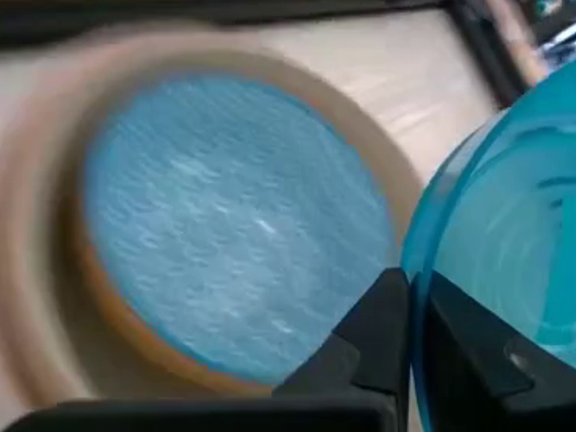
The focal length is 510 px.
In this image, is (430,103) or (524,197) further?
(430,103)

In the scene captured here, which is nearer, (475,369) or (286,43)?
(475,369)

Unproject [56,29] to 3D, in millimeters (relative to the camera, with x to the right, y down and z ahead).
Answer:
(-106, -87, 252)

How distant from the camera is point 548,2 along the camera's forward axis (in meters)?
1.884

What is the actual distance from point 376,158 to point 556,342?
0.369ft

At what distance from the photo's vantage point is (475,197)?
0.129 meters

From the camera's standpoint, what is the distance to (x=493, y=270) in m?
0.136

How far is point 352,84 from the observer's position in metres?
0.369

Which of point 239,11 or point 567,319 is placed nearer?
point 567,319

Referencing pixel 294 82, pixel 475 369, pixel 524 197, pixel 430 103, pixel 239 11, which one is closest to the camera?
pixel 475 369

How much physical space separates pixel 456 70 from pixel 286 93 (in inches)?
12.42

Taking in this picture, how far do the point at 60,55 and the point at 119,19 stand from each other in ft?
0.131

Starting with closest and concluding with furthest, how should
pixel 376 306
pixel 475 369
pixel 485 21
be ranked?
pixel 475 369
pixel 376 306
pixel 485 21

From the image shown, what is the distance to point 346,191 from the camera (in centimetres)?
21.7

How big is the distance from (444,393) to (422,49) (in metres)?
0.420

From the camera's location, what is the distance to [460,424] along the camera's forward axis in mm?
69

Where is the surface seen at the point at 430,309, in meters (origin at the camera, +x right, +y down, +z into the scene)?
(0.024, 0.016, 0.084)

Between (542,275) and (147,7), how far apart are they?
24.4 cm

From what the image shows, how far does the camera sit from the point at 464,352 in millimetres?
67

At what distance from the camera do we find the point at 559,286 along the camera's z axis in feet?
0.470

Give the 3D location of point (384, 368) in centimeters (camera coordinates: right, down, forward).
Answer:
(1.2, 1.9, 6.4)

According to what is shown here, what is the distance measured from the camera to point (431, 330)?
3.24 inches

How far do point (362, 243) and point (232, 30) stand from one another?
0.179m
